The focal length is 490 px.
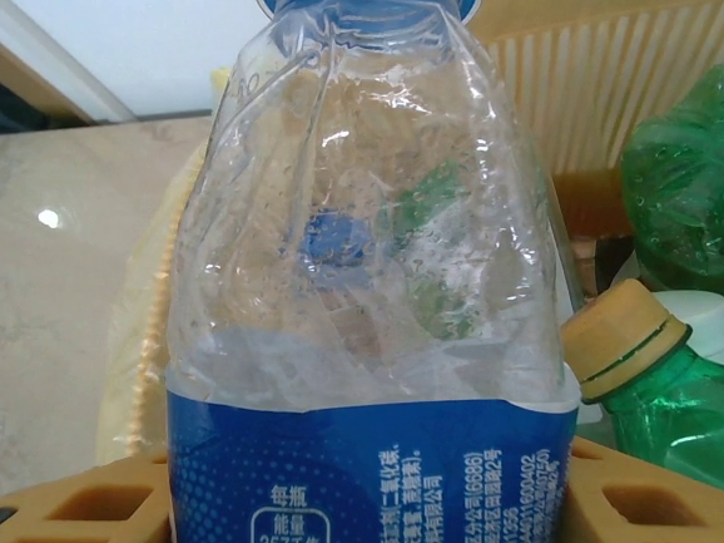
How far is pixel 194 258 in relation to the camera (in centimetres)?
7.5

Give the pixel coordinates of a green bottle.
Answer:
[693, 411]

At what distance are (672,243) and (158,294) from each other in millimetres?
148

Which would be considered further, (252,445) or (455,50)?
(455,50)

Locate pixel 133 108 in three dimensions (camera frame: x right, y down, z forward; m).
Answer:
(-0.284, -0.202, 0.616)

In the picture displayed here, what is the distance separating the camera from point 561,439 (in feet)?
0.204

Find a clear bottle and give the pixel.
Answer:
[361,292]

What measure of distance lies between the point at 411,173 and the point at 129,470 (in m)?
0.063

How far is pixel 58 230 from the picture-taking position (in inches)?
22.13

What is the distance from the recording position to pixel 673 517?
64 millimetres

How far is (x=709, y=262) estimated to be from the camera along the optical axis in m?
0.140

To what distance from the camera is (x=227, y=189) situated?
0.079 m

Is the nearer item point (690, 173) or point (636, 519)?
point (636, 519)

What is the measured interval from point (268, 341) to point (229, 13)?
1.543 feet

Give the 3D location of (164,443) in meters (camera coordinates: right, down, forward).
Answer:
(-0.049, 0.043, 0.123)

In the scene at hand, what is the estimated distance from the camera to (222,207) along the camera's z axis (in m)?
0.078

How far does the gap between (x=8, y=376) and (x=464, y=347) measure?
0.595 meters

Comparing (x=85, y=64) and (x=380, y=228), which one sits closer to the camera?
(x=380, y=228)

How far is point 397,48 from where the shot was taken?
90mm
